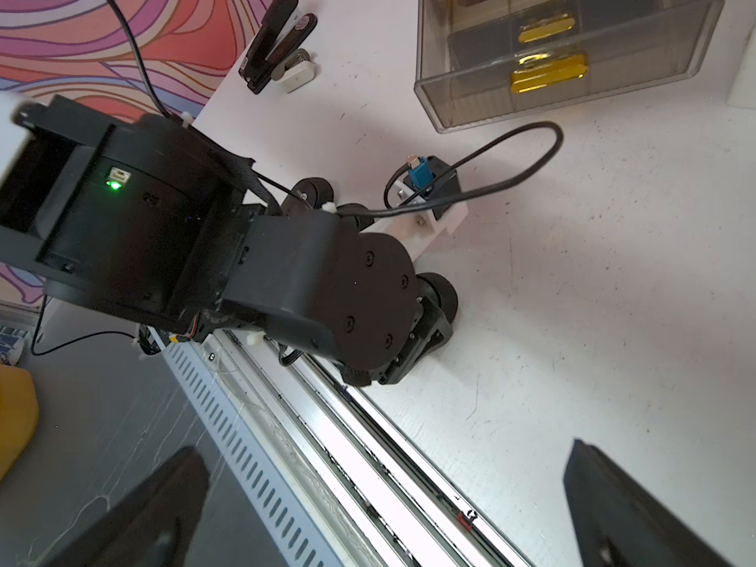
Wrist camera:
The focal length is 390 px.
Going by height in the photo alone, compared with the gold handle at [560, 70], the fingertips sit lower.
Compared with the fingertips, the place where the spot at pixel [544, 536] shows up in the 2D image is lower.
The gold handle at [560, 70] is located 272 millimeters from the end effector's fingertips.
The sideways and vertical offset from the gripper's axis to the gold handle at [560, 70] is 117 millimeters to the right and 71 millimeters up.
